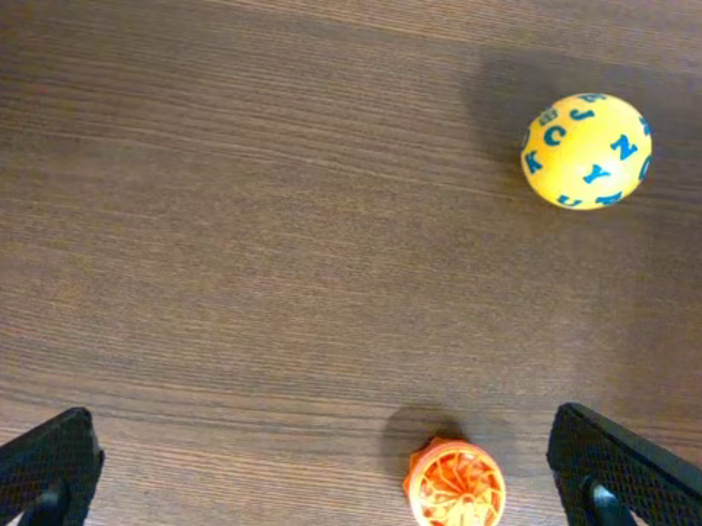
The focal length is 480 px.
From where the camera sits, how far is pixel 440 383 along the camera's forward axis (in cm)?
28.7

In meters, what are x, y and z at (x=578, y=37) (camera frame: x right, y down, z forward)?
(0.156, -0.156, 0.332)

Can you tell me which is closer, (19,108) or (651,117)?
(19,108)

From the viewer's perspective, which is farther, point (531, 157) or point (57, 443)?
point (531, 157)

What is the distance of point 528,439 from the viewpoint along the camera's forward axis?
0.29m

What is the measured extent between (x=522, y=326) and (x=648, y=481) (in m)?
0.24

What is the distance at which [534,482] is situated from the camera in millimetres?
283

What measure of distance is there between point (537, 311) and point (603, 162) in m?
0.10

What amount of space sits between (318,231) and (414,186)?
0.07 m

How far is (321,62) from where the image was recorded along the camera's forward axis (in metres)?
0.31

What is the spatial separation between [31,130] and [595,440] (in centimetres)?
33.5

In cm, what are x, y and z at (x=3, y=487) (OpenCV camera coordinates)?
(-5.1, 3.3, 6.6)

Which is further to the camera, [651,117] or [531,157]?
[651,117]

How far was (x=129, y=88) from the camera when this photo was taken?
29.6 cm

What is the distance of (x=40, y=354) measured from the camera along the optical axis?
26.6 centimetres

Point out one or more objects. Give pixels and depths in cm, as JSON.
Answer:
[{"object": "orange ridged disc", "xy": [455, 484], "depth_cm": 25.1}]

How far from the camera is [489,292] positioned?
29.8cm

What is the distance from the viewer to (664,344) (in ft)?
1.00
